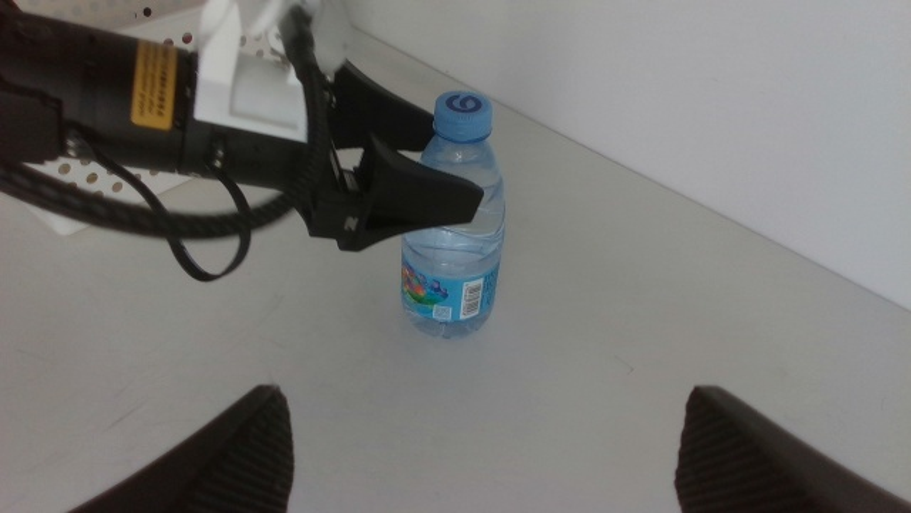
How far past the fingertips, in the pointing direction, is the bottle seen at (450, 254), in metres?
0.259
